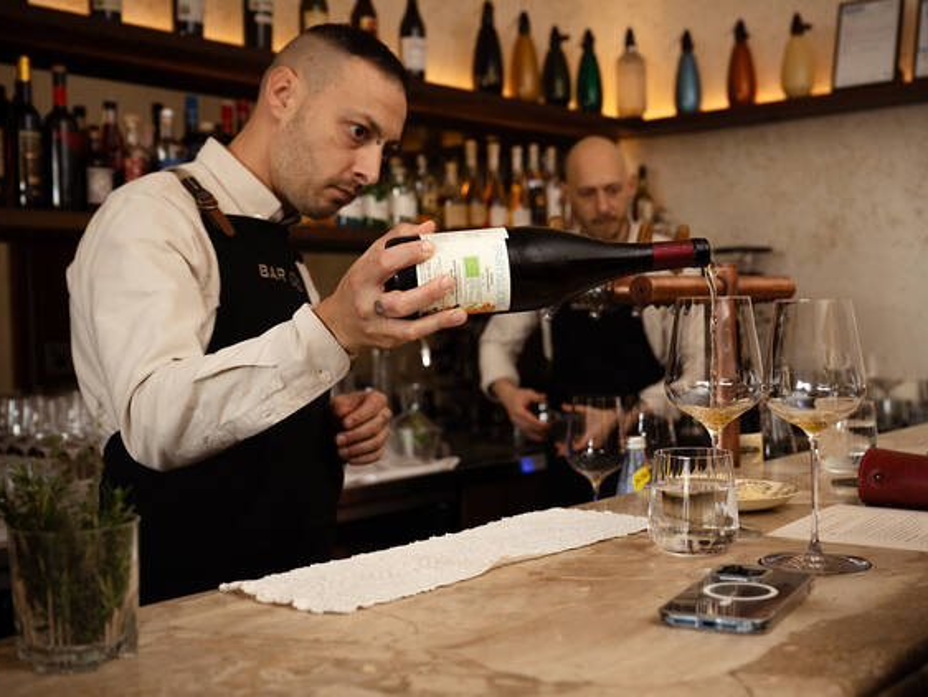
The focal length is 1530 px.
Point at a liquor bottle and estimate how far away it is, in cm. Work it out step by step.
Pixel: (535, 266)
Edge pixels: (387, 283), (707, 253)
Size in the image = √((707 − 387)² + (283 − 253)²) = 321 px
Real size ≈ 28.9 cm
Distance from the camera = focal length × real size / size in the image = 1530 × 28.9 / 321 = 137.7 cm
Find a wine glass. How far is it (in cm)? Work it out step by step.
Pixel: (814, 400)
Edge pixels: (814, 301), (814, 572)
Size in the image = 572 − 301 = 271 px
Real size ≈ 22.5 cm
Distance from the camera = focal length × real size / size in the image = 1530 × 22.5 / 271 = 127.0 cm
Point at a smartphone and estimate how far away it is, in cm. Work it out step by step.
Pixel: (738, 600)
Edge pixels: (659, 613), (811, 585)
Size in the image = √((811 − 659)² + (613 − 585)²) = 155 px
Real size ≈ 11.0 cm
Distance from the camera = focal length × real size / size in the image = 1530 × 11.0 / 155 = 108.6 cm
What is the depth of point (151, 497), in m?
1.58
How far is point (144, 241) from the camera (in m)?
1.47
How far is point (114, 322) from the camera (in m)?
1.42
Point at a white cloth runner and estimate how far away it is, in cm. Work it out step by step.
Pixel: (435, 562)
Edge pixels: (220, 588), (643, 519)
Size in the image = √((643 − 220)² + (588 − 519)²) = 429 px
Real size ≈ 35.0 cm
Distance from the camera = focal length × real size / size in the image = 1530 × 35.0 / 429 = 124.8 cm
